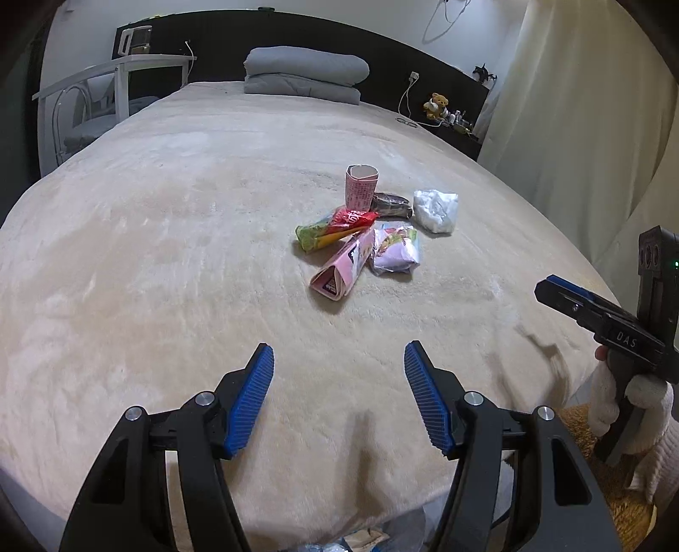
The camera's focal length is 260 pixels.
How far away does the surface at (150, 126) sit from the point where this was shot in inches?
15.8 inches
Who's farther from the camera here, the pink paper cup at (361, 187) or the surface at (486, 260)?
The surface at (486, 260)
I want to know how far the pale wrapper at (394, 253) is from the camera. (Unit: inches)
9.1 inches
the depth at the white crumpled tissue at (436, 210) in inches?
11.0 inches
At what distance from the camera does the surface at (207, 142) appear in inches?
13.7 inches
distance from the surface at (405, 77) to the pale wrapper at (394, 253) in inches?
80.0 inches
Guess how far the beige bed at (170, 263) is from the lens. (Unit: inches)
7.1 inches
